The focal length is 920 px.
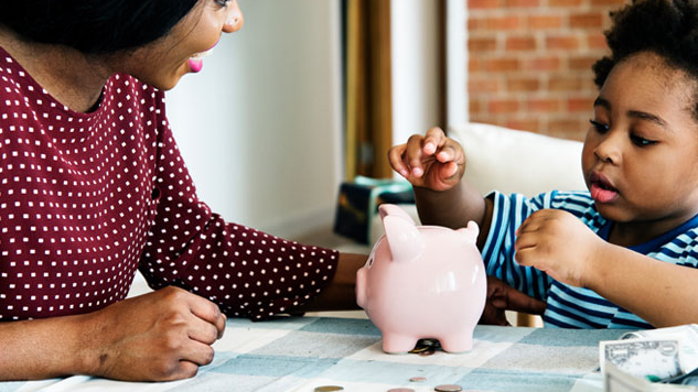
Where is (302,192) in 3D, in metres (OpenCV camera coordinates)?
(-0.24, -0.02, 4.73)

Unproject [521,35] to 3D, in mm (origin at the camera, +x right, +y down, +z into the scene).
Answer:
(863, -805, 4631)

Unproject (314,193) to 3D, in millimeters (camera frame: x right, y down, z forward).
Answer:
(-181, -15, 4894)

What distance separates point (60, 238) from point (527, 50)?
3.95 m

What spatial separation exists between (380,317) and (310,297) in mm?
251

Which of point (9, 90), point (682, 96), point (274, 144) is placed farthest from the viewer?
point (274, 144)

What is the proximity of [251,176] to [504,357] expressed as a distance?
3.16 meters

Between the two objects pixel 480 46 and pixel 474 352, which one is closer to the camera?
pixel 474 352

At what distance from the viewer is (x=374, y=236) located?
6.90 feet

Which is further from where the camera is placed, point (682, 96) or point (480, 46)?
point (480, 46)

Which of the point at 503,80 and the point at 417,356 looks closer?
the point at 417,356

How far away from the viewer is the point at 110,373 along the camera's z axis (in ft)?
2.85

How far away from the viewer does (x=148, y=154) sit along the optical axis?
118cm

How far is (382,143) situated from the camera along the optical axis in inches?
199

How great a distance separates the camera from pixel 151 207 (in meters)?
1.17

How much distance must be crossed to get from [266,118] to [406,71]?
1052 mm

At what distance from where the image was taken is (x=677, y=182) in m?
1.15

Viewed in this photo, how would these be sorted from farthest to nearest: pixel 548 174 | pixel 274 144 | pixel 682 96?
pixel 274 144
pixel 548 174
pixel 682 96

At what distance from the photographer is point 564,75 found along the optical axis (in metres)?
4.60

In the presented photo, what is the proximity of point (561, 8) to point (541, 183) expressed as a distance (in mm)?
2946

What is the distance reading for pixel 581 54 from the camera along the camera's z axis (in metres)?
4.57

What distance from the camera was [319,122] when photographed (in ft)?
16.0

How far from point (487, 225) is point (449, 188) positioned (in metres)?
0.13
